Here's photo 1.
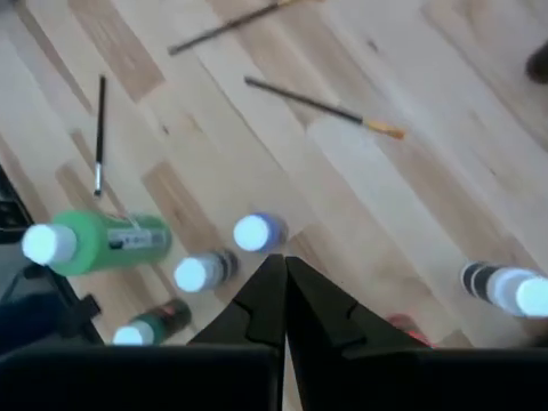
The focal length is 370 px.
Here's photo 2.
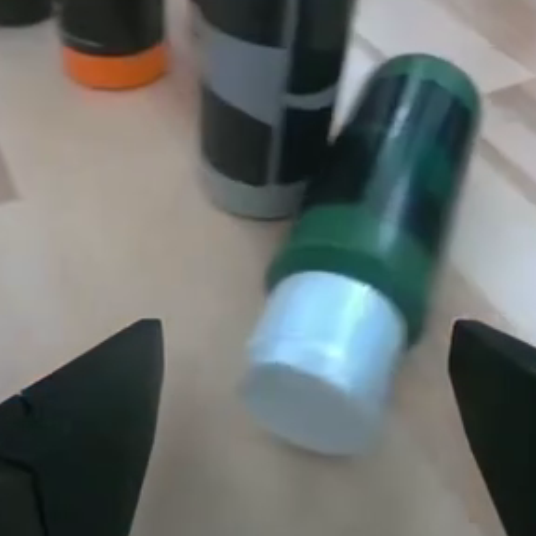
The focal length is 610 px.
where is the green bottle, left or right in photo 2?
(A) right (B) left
(A)
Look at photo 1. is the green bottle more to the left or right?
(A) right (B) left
(B)
